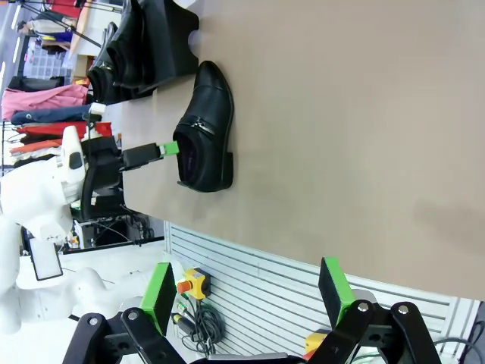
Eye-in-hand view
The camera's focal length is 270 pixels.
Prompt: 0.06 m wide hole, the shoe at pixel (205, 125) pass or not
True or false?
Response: False.

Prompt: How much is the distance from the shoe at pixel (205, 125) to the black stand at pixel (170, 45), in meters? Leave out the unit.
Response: 0.228

